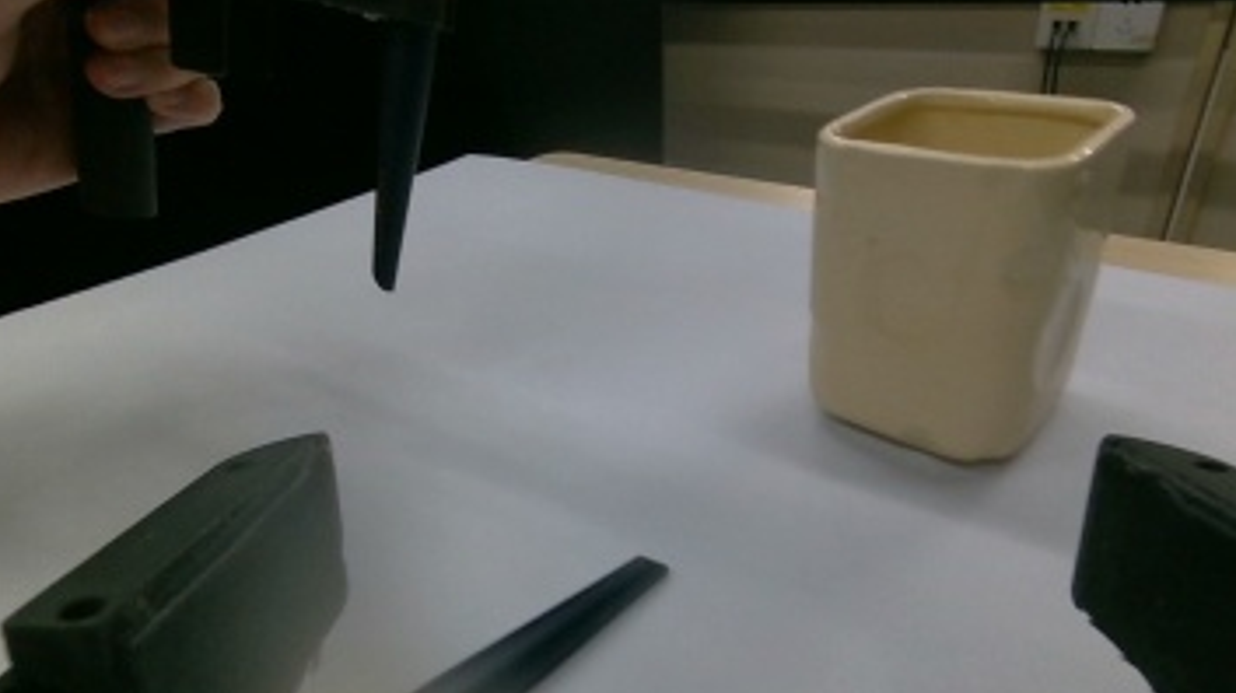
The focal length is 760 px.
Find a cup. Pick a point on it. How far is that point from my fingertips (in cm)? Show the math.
Where the fingertips would meet: pixel (699, 452), depth ≈ 11.2 cm
Cup: pixel (950, 271), depth ≈ 23.0 cm
Forward = object depth - fingertip depth = 23.0 - 11.2 = 11.8 cm
Right of the fingertips ≈ 8.5 cm
Down from the fingertips ≈ -4.8 cm
Total distance = √(forward² + right² + down²) = √(11.8² + 8.5² + (-4.8)²) = 15.3 cm
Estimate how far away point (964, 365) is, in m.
0.243
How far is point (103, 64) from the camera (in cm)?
24.5
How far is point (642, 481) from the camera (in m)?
0.279
